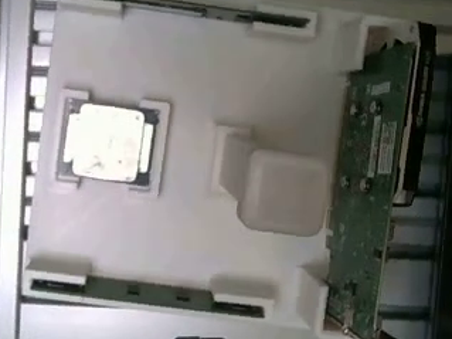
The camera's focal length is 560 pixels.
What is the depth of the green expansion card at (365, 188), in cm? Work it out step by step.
Physical span ≈ 14.4 cm
Endpoints: (347, 328), (384, 49)
Span in pixels = √((384 − 347)² + (328 − 49)²) = 281 px
Depth = focal length × physical span / span in pixels = 560 × 14.4 / 281 = 28.7 cm
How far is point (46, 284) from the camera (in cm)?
31.9
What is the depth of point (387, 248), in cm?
26.2
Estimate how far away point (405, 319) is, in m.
0.352
